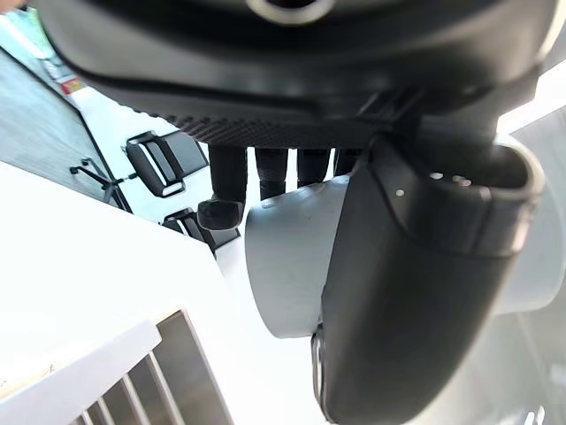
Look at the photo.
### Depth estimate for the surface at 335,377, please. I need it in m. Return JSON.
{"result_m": 0.070}

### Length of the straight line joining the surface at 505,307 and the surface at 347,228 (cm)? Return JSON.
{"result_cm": 7.4}

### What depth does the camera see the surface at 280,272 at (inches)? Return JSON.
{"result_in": 3.8}

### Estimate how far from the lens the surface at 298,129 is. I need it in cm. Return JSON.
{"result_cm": 6.5}

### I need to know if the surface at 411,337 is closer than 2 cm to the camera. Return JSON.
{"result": false}

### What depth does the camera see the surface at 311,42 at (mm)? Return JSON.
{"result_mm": 39}

